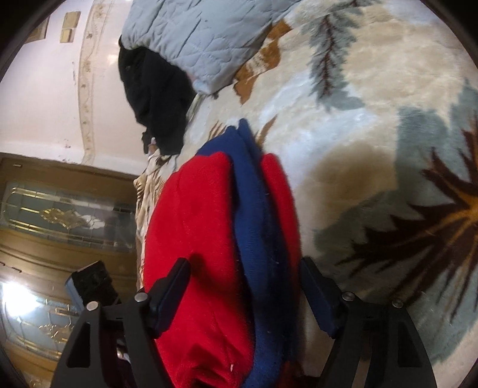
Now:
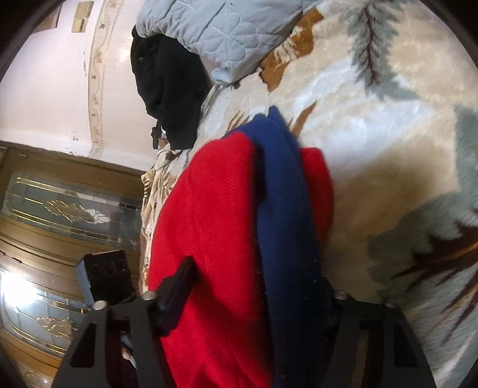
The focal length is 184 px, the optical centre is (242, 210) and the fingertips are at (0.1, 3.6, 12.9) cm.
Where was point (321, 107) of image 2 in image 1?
[280, 120]
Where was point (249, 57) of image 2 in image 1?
[224, 71]
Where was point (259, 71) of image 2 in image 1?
[234, 83]
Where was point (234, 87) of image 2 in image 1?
[214, 96]
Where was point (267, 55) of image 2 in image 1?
[241, 67]
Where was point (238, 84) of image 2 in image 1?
[217, 95]
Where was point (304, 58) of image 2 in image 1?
[271, 70]
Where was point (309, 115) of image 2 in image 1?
[270, 128]
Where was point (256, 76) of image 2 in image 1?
[231, 88]
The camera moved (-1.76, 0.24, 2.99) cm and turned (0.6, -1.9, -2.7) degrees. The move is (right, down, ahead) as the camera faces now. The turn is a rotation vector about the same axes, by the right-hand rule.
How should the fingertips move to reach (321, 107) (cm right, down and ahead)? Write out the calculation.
Match in image 1: (280, 120)
Lens distortion: too large to triangulate
Depth by eye ≈ 11.3 cm
Right of the camera ≈ 6.0 cm
Down from the camera ≈ -7.7 cm
From the fingertips = (right, down, depth) - fingertips = (6.0, -7.7, 11.3) - (0.1, 3.6, 12.9) = (5.9, -11.3, -1.6) cm
Between the fingers? no
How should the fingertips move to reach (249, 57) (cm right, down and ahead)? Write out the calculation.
Match in image 1: (224, 71)
Lens distortion: too large to triangulate
Depth by eye ≈ 17.8 cm
Right of the camera ≈ 0.8 cm
Down from the camera ≈ -20.0 cm
From the fingertips = (right, down, depth) - fingertips = (0.8, -20.0, 17.8) - (0.1, 3.6, 12.9) = (0.7, -23.6, 4.9) cm
Between the fingers? no
